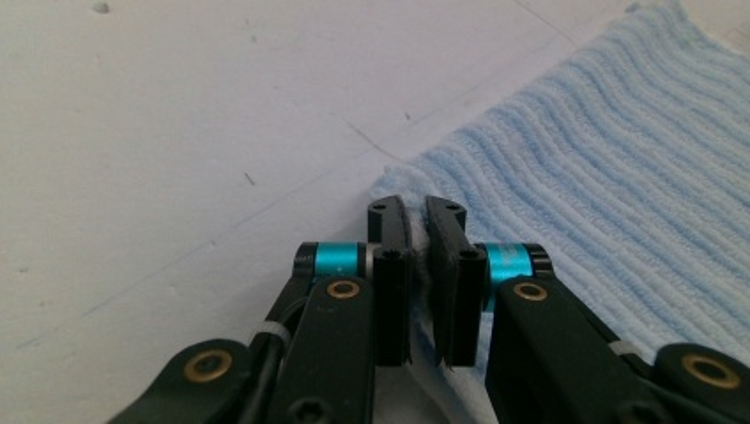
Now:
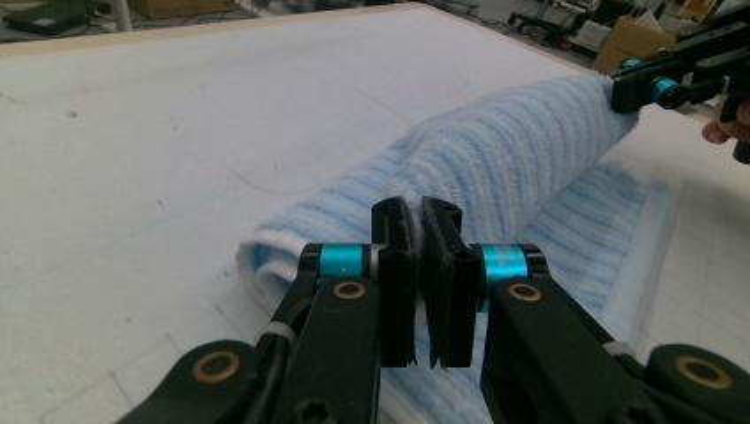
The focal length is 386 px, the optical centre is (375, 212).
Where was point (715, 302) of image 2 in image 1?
out of view
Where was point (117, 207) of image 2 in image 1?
[187, 184]
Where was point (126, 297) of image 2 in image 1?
hidden
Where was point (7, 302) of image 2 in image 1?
[37, 373]
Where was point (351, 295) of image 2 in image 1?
on the gripper
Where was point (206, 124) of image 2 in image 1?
[297, 35]
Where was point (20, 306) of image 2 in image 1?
[57, 380]
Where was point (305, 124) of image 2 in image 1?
[436, 41]
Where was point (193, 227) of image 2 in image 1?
[305, 226]
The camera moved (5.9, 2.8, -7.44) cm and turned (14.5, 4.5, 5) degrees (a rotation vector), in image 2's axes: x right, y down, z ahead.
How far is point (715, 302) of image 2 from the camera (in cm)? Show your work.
Same point in image 1: out of view, so can't triangulate
Depth by eye ≈ 21.3 cm
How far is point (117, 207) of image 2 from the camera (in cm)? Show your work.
Same point in image 1: (187, 184)
Lens distortion: small
Without the rotation = (187, 184) rotated by (-14.5, -4.5, -5) degrees = (146, 303)
Disparity in y = 303 - 207 = 96 px
Pixels from centre = 303 - 212 = 91 px
Depth = (focal length * move down - pixels from centre * move ahead) / disparity = (386 * 2.8 - 91 * (-7.44)) / 96 = (1080.8 - (-677.04)) / 96 = 1757.84 / 96 = 18.3 cm
